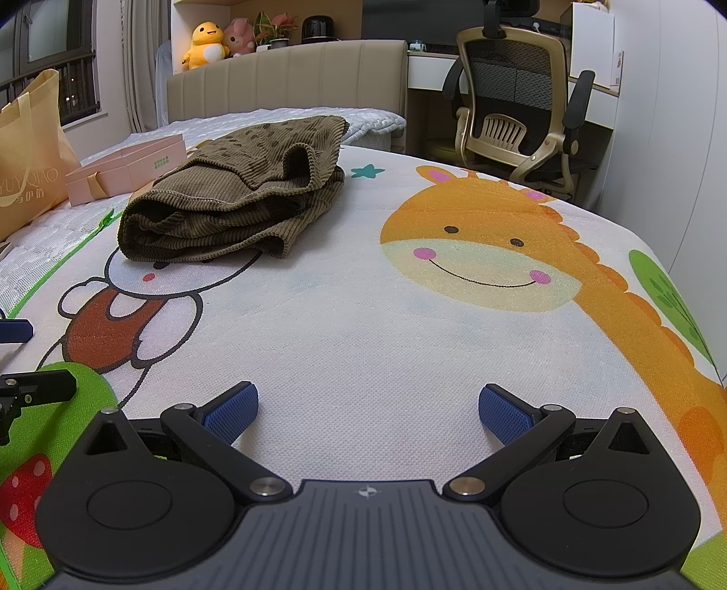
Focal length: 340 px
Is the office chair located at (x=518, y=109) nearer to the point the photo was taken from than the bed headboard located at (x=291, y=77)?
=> yes
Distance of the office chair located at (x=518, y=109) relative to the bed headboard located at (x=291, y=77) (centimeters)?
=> They're about 93.6 cm apart.
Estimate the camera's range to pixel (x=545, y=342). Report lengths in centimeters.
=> Roughly 16.9 cm.
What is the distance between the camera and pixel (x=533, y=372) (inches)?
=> Looks like 6.0 in.
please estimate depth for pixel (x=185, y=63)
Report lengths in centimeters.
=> 136.8 cm or so.
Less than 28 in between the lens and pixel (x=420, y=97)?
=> no
